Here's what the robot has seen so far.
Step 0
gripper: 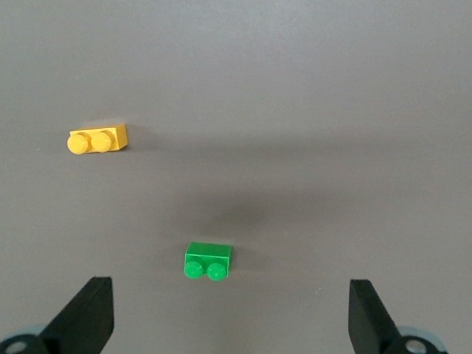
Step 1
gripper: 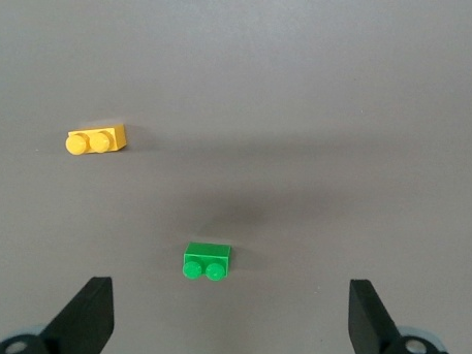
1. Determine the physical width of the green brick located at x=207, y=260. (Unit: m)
The green brick located at x=207, y=260 is roughly 0.065m across.
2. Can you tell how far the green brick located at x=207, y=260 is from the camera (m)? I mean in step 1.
The camera is separated from the green brick located at x=207, y=260 by 0.559m.
